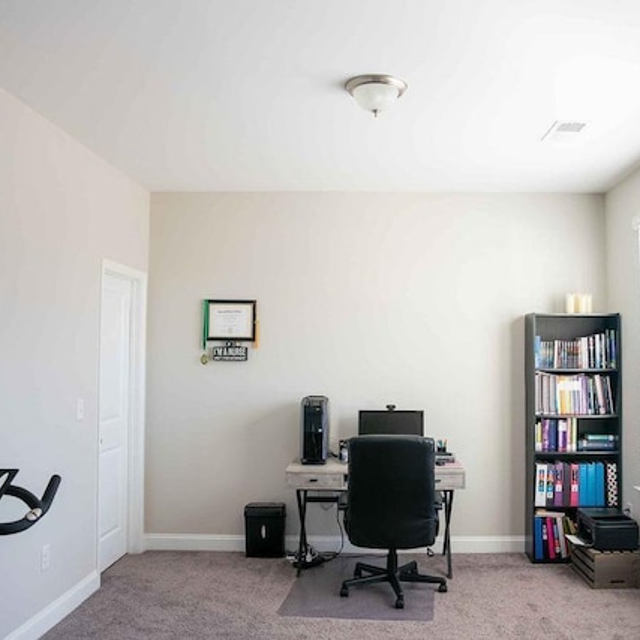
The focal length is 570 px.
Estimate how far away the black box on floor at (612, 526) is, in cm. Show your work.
Edge pixels: (577, 528), (639, 528)
Physical size ≈ 39.6 cm
Size in the image = 639 − 577 = 62 px
Depth = focal length × physical size ÷ size in the image = 570 × 39.6 ÷ 62 = 364.1 cm
